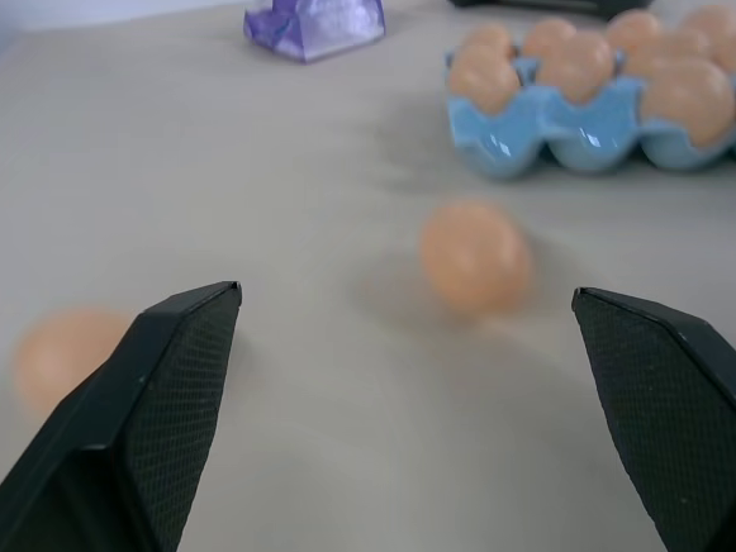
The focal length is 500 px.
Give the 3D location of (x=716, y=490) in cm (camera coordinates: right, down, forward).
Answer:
(4.4, 2.7, 6.2)

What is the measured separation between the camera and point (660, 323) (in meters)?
0.075

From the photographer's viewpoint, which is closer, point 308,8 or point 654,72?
point 654,72

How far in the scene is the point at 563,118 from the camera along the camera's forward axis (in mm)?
257

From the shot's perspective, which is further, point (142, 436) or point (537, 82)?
point (537, 82)

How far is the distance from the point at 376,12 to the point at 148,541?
1.645 feet

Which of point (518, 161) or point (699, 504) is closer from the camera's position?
point (699, 504)

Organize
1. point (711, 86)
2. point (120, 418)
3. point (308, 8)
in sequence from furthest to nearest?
point (308, 8) → point (711, 86) → point (120, 418)

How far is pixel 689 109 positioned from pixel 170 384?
26.6 centimetres

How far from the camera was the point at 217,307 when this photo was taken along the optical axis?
9.0 cm

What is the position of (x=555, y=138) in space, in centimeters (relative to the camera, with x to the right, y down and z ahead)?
(9.4, -6.9, 24.8)

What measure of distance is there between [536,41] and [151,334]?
0.316 meters

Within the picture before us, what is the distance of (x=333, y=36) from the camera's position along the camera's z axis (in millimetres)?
461

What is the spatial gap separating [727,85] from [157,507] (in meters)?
0.290

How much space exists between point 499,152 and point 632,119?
0.220 feet

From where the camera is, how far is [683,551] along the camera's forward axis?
68 mm

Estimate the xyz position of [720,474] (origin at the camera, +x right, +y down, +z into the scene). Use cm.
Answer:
(4.4, 2.5, 6.2)

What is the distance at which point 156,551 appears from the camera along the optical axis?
6.6cm

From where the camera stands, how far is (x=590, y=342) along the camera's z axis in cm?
9.7

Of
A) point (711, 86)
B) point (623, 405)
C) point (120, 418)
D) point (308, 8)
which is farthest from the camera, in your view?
point (308, 8)

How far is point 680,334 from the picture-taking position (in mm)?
72

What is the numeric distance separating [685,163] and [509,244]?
0.127 meters

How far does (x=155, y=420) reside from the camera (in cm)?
6.5
